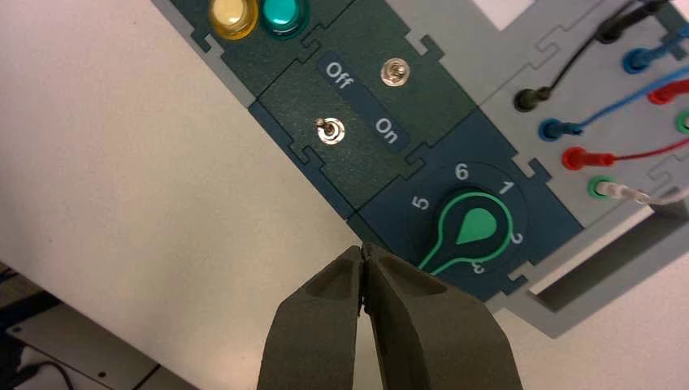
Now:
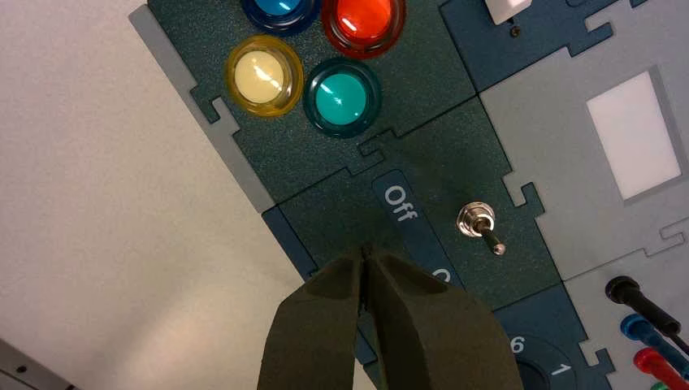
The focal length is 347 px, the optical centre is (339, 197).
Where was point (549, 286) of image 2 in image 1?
[469, 112]
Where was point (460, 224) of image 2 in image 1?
[384, 79]
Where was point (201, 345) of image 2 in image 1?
[238, 291]
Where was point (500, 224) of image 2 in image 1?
[413, 71]
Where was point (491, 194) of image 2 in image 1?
[400, 51]
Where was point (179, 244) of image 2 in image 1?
[210, 200]
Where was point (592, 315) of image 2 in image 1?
[512, 130]
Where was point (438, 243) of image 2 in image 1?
[373, 98]
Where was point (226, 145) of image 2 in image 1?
[218, 65]
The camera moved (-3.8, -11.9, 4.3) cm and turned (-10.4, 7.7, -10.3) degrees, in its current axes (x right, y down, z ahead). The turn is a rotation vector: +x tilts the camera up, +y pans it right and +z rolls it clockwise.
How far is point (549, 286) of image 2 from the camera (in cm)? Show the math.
Same point in image 1: (469, 112)
Lens distortion: small
Without the rotation = (469, 112) rotated by (10.4, -7.7, 10.3) degrees = (443, 69)
Parallax in y = 69 − 286 = -217 px
Pixels from centre = 69 − 197 = -128 px
Depth = (focal length × move down − pixels from centre × move ahead) ÷ parallax = (347 × (-11.9) − (-128) × 4.3) ÷ (-217) = (-4129.3 − (-550.4)) ÷ (-217) = -3578.9 ÷ (-217) = 16.5 cm
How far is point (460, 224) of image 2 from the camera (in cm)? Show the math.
Same point in image 1: (384, 79)
Lens distortion: small
Without the rotation = (384, 79) rotated by (10.4, -7.7, 10.3) degrees = (367, 12)
Parallax in y = 12 − 224 = -212 px
Pixels from centre = 12 − 197 = -185 px
Depth = (focal length × move down − pixels from centre × move ahead) ÷ parallax = (347 × (-11.9) − (-185) × 4.3) ÷ (-212) = (-4129.3 − (-795.5)) ÷ (-212) = -3333.8 ÷ (-212) = 15.7 cm
